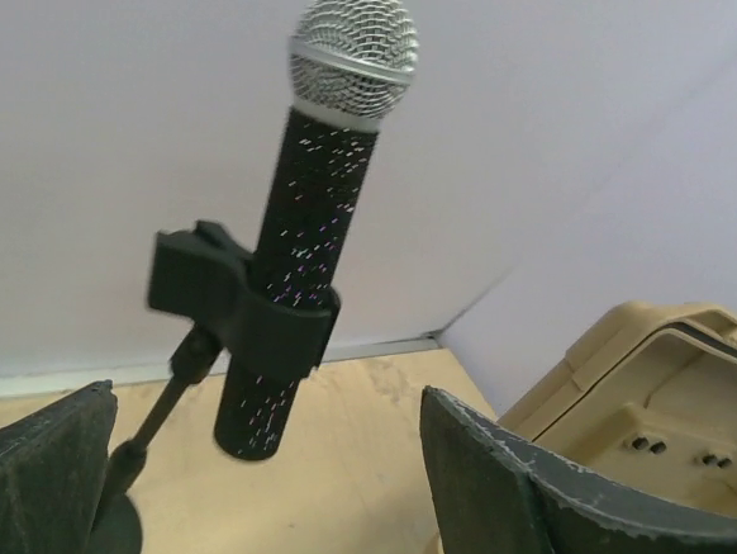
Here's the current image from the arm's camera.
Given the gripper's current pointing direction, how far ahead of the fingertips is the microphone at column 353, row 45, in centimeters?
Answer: 12.0
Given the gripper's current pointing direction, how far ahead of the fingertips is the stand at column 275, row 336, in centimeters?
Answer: 7.7
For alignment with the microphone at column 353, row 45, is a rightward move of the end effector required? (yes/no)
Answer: Yes.
